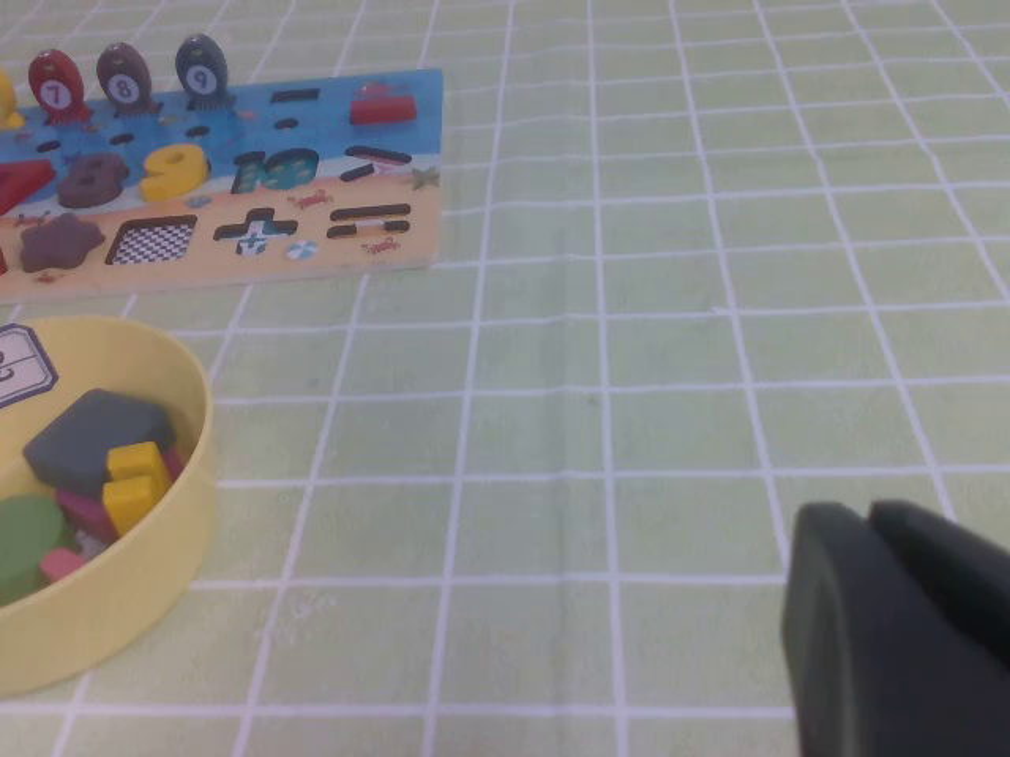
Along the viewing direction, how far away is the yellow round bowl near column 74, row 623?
23.2 centimetres

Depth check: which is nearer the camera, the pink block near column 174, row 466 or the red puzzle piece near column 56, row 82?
The pink block

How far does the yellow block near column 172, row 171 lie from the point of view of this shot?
43.9 centimetres

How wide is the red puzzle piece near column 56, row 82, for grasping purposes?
2.5 centimetres

